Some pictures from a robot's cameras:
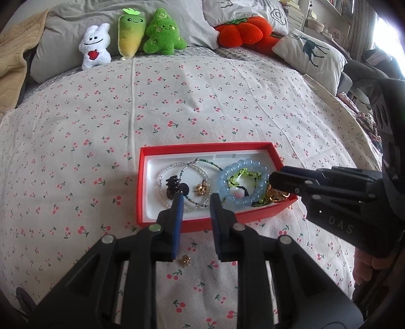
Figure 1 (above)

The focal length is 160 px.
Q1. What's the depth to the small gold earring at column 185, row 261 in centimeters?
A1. about 15.3 centimeters

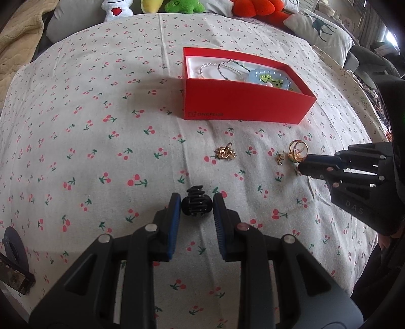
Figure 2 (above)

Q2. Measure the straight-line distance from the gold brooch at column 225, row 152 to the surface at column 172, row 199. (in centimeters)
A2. about 7.9 centimeters

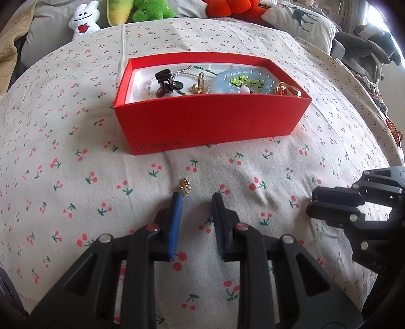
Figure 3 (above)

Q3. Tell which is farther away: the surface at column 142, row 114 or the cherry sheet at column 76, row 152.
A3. the cherry sheet at column 76, row 152

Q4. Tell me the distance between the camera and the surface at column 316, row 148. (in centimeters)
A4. about 14.9 centimeters

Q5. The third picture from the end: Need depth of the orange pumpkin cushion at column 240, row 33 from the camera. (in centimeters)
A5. about 54.0 centimeters

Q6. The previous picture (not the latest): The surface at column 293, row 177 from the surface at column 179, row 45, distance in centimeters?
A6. about 31.0 centimeters

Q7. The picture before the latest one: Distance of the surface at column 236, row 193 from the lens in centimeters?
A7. about 14.1 centimeters

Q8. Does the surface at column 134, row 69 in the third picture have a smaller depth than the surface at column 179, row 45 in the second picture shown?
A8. yep

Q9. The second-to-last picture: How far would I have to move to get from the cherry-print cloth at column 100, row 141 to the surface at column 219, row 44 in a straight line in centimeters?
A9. about 31.8 centimeters

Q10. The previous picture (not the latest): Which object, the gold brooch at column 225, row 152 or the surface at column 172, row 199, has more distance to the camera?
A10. the gold brooch at column 225, row 152

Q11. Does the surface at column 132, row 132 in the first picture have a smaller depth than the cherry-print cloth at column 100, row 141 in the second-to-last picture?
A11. nope

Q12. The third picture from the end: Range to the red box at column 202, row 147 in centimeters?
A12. about 19.1 centimeters

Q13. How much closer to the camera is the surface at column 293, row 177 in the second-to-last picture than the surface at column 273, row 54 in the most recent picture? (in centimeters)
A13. 16.0 centimeters

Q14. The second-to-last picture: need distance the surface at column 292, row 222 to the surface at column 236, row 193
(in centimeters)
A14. about 6.9 centimeters

